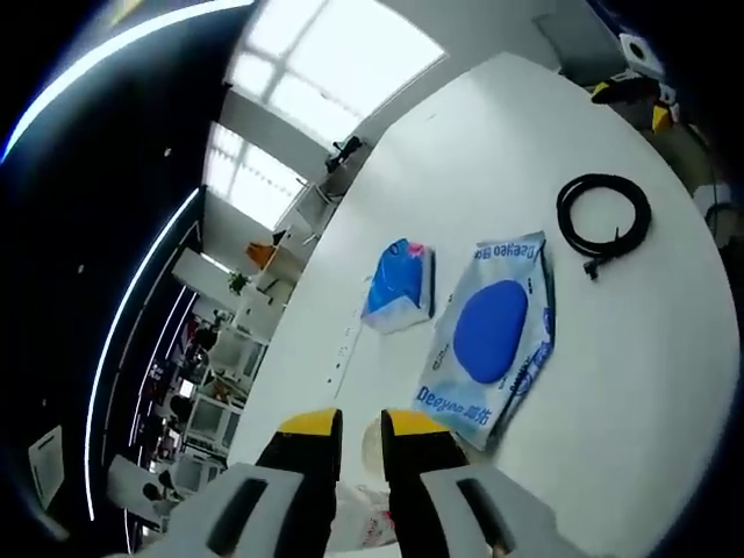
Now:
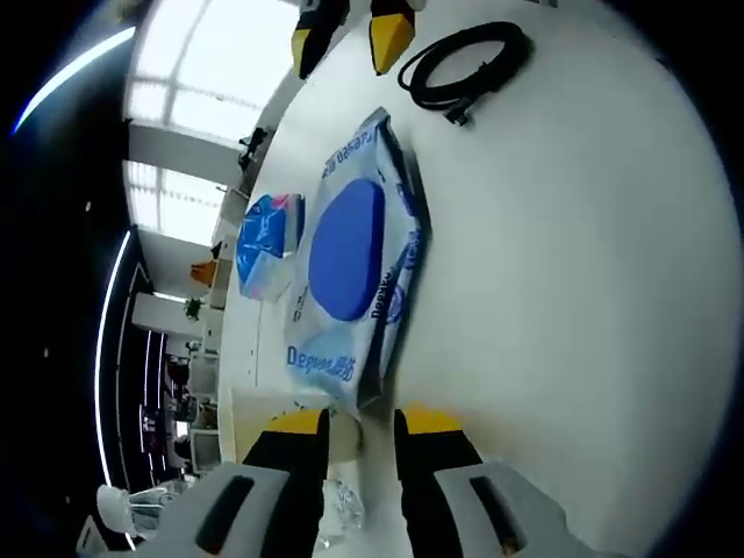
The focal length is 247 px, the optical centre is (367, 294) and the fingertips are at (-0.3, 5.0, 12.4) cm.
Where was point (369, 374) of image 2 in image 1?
[497, 424]
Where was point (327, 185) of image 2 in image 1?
[479, 268]
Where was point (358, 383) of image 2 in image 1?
[491, 428]
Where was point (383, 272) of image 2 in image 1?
[517, 360]
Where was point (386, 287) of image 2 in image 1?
[521, 373]
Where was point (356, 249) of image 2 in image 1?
[500, 335]
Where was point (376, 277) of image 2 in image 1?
[510, 360]
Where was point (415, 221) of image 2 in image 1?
[548, 336]
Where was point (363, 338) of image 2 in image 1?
[499, 400]
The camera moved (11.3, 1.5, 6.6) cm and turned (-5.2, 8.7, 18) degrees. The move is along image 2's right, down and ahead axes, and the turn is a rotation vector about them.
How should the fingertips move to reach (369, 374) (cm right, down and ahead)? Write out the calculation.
In image 1: (497, 424)
Lens distortion: too large to triangulate
Estimated depth ~ 14.1 cm
Right of the camera = (x - centre x) * depth / focal length = (369 - 367) * 14.1 / 247 = 0.1 cm
Down from the camera = (y - centre y) * depth / focal length = (374 - 294) * 14.1 / 247 = 4.6 cm
From the fingertips = (right, down, depth) - fingertips = (0.1, 4.6, 14.1) - (-0.3, 5.0, 12.4) = (0.4, -0.4, 1.7) cm
If I closed now, would that point be between the fingertips? no
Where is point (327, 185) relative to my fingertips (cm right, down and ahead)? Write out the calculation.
In image 1: (479, 268)
Lens distortion: too large to triangulate
Estimated depth ~ 22.5 cm
Right of the camera ~ -4.0 cm
Down from the camera ~ -10.8 cm
From the fingertips = (right, down, depth) - fingertips = (-4.0, -10.8, 22.5) - (-0.3, 5.0, 12.4) = (-3.7, -15.8, 10.1) cm
If I closed now, would that point be between the fingertips? no
